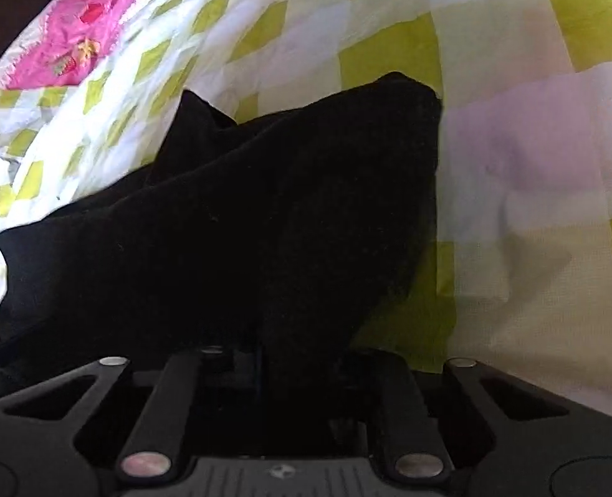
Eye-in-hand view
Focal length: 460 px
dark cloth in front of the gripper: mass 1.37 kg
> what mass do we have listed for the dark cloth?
The dark cloth's mass is listed as 1.37 kg.
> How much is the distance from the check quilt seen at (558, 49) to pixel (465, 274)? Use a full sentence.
Measured in 3D, the distance from the check quilt seen at (558, 49) to pixel (465, 274) is 9.1 centimetres.
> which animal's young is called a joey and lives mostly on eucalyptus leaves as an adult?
The koala
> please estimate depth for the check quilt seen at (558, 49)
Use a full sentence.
The distance from the camera to the check quilt seen at (558, 49) comes out to 14.0 centimetres.
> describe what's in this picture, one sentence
A black gripper is at a dark piece of cloth lying on a white, green and pink fabric, with a bright pink patch in the top left corner.
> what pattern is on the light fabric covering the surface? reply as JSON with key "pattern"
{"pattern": "checkered"}
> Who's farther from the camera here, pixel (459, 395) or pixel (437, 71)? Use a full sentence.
As for pixel (459, 395) and pixel (437, 71), the farther away is pixel (437, 71).
